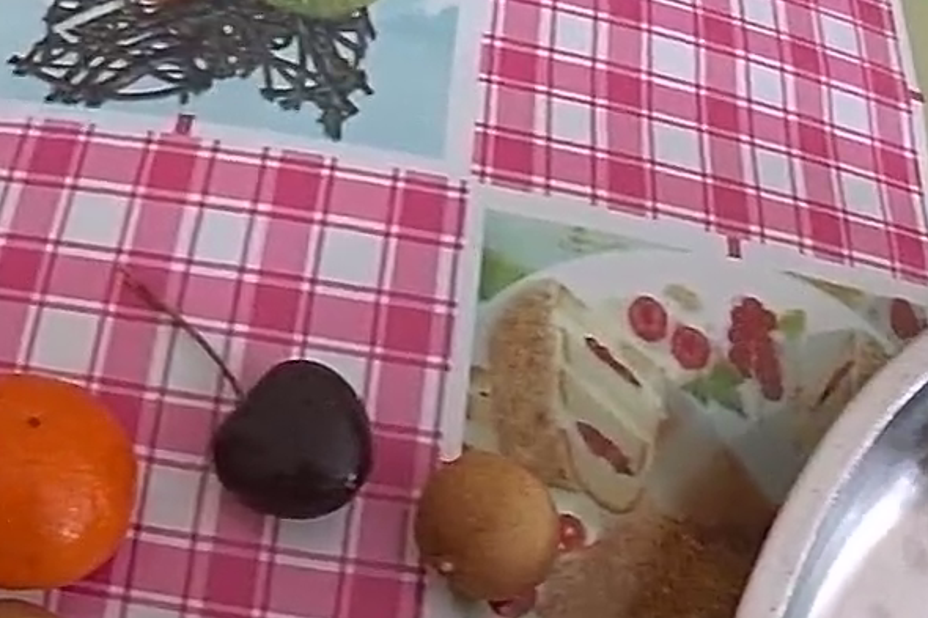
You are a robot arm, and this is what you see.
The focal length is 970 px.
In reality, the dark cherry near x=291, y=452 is 2.5 centimeters wide.
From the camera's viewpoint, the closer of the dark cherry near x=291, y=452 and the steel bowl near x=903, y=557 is the dark cherry.
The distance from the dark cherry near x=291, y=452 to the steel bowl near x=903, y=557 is 13.5 centimeters.
